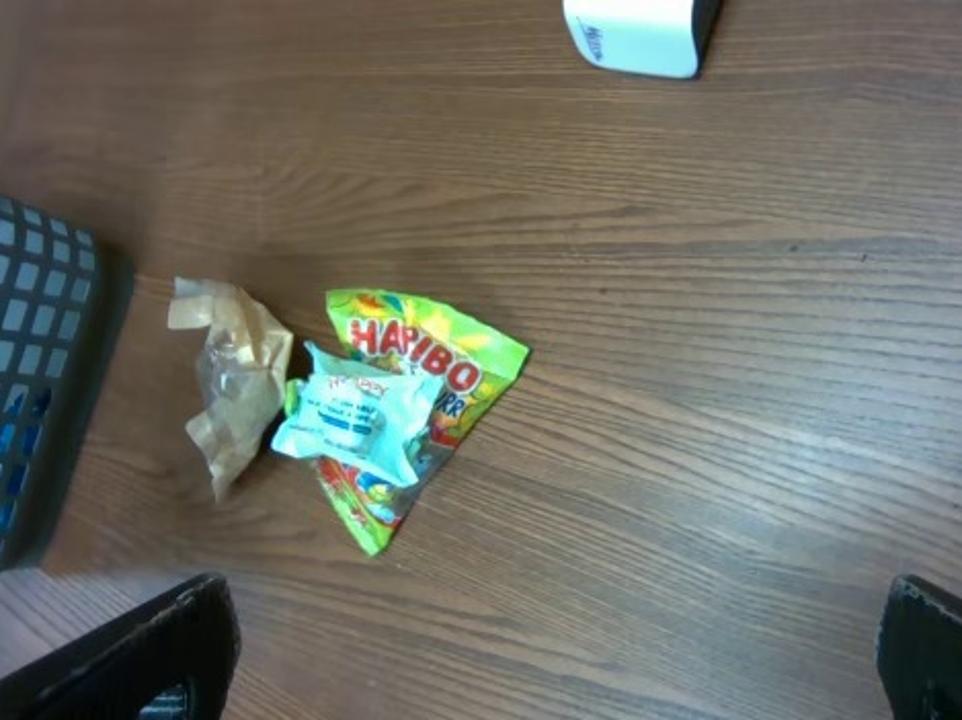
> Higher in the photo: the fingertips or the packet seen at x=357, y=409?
In the photo, the packet seen at x=357, y=409 appears higher than the fingertips.
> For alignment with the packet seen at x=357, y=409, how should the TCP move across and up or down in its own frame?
Shift 0.122 m left and 0.122 m down.
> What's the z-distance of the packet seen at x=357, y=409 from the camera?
Its depth is about 0.407 m.
